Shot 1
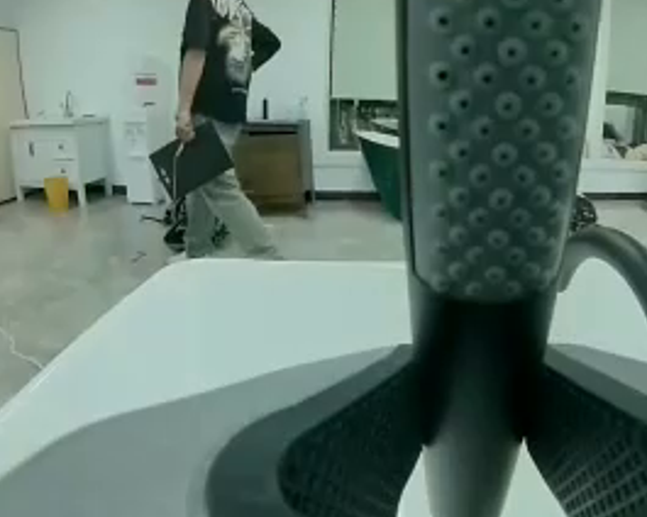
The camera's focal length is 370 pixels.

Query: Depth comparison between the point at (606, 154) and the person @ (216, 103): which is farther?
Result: the point at (606, 154)
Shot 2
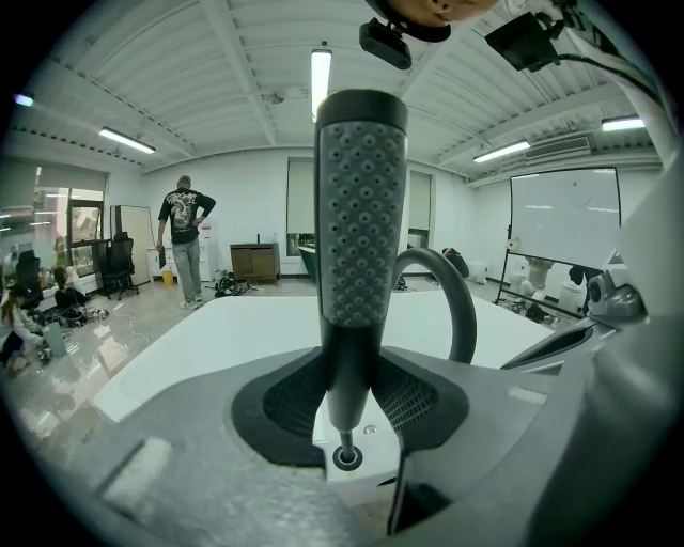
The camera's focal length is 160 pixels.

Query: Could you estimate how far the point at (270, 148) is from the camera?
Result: approximately 2.64 meters
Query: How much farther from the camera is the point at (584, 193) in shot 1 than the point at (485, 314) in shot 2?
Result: 2.20 meters
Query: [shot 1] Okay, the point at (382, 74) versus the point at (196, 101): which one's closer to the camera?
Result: the point at (196, 101)
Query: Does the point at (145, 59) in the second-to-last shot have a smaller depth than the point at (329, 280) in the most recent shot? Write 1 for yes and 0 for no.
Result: 0
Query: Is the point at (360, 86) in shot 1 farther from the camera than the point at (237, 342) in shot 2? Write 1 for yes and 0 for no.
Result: 1
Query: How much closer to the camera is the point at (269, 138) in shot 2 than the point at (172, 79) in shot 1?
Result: 1.02 meters
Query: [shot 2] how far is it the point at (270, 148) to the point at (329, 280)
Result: approximately 3.86 meters
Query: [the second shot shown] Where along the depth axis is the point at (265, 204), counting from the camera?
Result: approximately 2.87 meters
